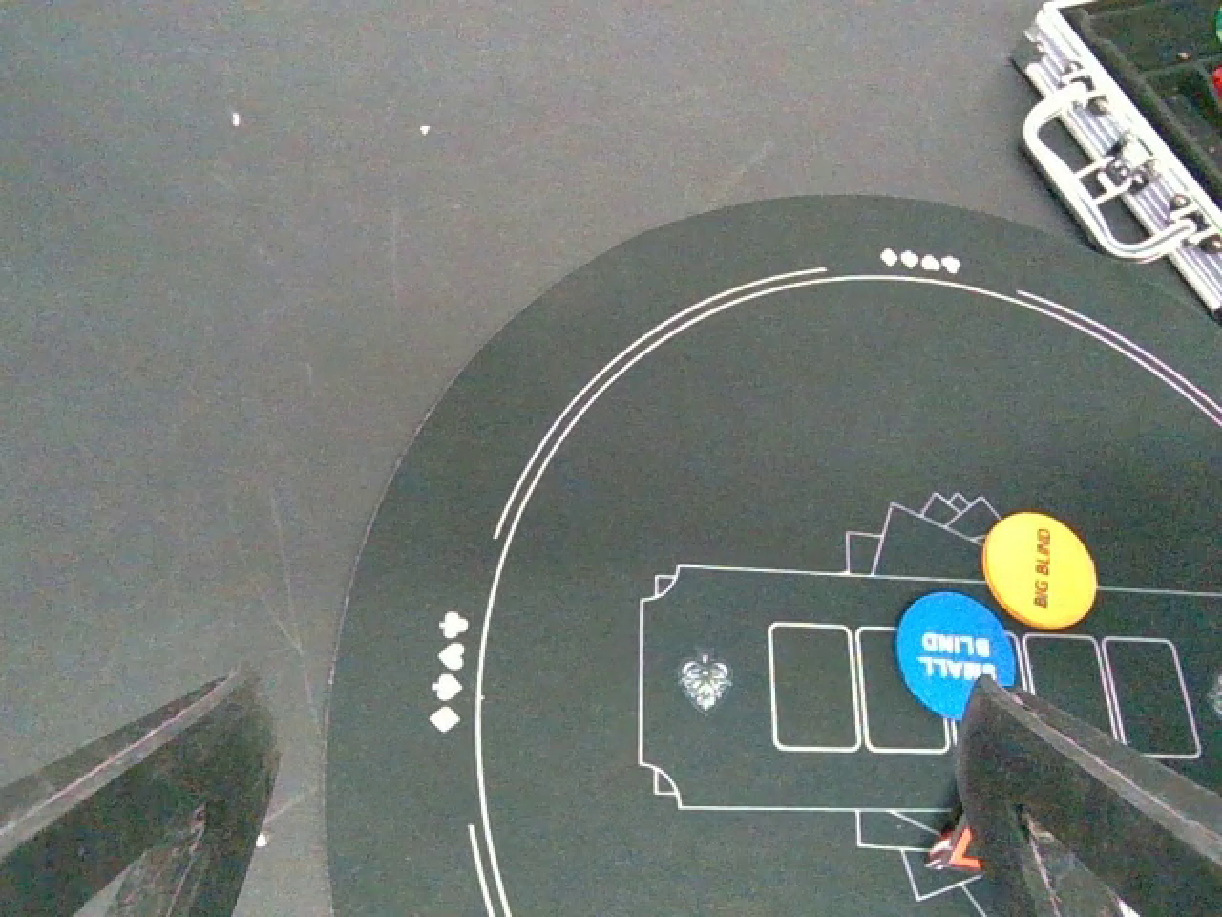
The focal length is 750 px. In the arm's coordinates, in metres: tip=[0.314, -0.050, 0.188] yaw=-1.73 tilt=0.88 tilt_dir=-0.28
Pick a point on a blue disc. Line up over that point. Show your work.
Blue disc: pixel (951, 640)
Going straight down, the gripper lands at: (544, 772)
Error right in the picture ≈ 0.156 m
Error up in the picture ≈ 0.050 m
Picture right, in the arm's axes = (cos(yaw), sin(yaw)) = (cos(-1.73), sin(-1.73)) = (-0.159, -0.987)
Picture up, in the arm's axes = (-sin(yaw), cos(yaw)) = (0.987, -0.159)
Move = error right × picture right + error up × picture up = 0.156 × (-0.159, -0.987) + 0.050 × (0.987, -0.159) = (0.025, -0.162) m
Goal = tip + move = (0.314, -0.050) + (0.025, -0.162) = (0.339, -0.212) m
Length of the move = √(0.025² + (-0.162)²) = 0.164 m
Lined up before moving (within 0.02 m)? 0.164 ≥ 0.02, so no
